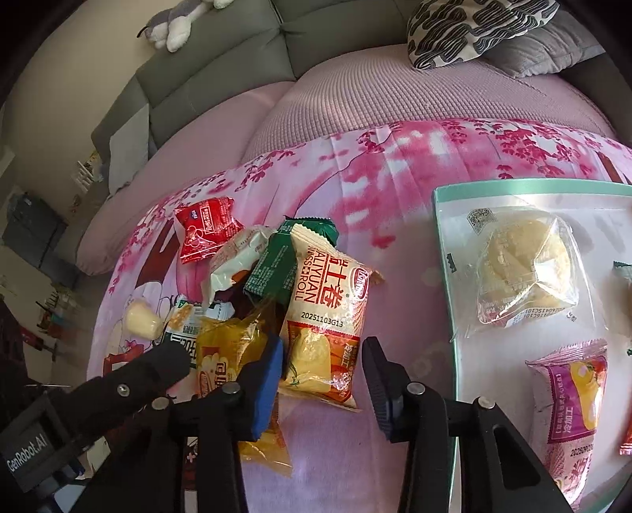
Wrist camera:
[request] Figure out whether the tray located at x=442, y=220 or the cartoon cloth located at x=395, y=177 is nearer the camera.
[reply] It looks like the tray is nearer.
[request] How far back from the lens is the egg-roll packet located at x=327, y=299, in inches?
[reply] Roughly 4.8 inches from the viewpoint.
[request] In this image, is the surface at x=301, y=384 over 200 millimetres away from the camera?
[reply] nope
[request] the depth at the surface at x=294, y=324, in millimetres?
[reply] Maybe 116 millimetres.
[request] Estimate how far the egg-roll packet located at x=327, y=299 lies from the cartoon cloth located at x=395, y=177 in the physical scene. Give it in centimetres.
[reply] It's about 13.7 centimetres.
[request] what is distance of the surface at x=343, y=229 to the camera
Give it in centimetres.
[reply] Roughly 19.0 centimetres.
